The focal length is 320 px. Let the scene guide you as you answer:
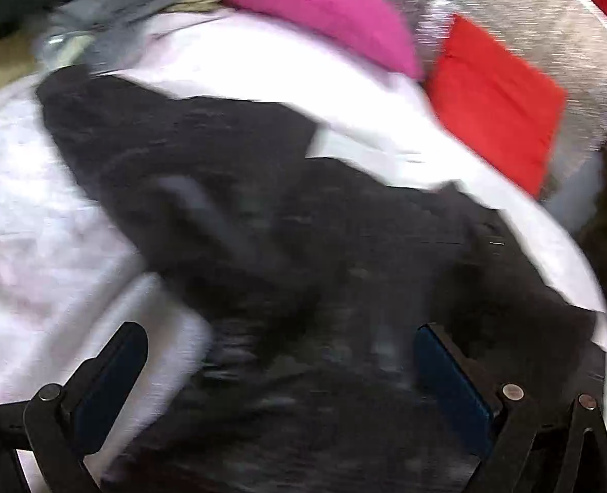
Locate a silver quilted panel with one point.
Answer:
(526, 11)

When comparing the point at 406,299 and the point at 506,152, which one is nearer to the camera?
the point at 406,299

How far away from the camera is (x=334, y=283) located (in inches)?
8.48

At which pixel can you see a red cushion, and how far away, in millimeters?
[495,92], 612 millimeters

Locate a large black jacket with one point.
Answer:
[280,241]

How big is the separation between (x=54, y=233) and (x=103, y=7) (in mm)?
325

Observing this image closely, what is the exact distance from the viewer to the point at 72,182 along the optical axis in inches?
7.89

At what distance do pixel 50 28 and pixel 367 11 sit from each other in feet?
1.551

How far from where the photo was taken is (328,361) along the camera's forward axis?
7.26 inches

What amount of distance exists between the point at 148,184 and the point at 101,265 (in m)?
0.066

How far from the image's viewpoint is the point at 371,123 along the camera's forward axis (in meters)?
0.478

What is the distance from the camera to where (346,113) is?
0.462 metres

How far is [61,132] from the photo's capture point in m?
0.212

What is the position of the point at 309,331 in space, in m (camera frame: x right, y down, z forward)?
(0.004, 0.053, 0.189)

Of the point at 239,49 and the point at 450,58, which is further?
the point at 450,58

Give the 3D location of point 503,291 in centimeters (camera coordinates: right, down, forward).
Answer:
(22.3, 5.1, 29.6)

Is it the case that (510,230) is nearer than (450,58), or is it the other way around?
(510,230)

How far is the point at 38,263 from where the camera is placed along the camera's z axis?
15.7 centimetres

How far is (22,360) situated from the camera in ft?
0.391
